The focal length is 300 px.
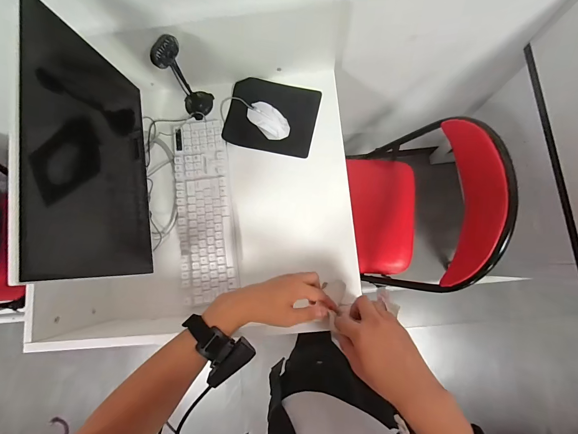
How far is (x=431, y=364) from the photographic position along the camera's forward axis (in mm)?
1393

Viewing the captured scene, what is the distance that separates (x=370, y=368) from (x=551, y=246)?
1.373m

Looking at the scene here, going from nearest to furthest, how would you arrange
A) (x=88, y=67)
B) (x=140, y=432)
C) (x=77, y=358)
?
1. (x=140, y=432)
2. (x=88, y=67)
3. (x=77, y=358)

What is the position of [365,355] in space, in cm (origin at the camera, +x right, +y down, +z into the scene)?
(9.2, 16.7, 36.4)

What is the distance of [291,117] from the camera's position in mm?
723

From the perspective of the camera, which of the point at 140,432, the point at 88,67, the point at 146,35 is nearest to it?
the point at 140,432

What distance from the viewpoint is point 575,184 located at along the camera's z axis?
65.7 cm

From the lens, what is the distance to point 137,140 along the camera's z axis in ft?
2.285

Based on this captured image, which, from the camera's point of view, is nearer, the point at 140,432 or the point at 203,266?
the point at 140,432

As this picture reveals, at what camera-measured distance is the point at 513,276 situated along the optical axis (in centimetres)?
140.7

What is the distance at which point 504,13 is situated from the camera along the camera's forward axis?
64.9 cm

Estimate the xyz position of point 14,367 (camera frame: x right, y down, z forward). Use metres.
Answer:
(-1.067, 0.586, 1.170)

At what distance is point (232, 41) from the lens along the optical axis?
632 mm

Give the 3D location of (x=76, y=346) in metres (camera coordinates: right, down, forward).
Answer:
(-0.342, 0.208, 0.484)

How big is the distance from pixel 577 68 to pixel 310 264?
677 millimetres

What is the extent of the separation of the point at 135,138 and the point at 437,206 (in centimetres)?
124.5

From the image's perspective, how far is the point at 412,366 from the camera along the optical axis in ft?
1.140

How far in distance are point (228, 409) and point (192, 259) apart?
35.31 inches

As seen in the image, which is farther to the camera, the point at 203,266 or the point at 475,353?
the point at 475,353

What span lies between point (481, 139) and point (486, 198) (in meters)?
0.134

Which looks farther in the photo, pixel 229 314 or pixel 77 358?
pixel 77 358

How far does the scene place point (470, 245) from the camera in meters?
0.693

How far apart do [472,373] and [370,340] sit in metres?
1.340
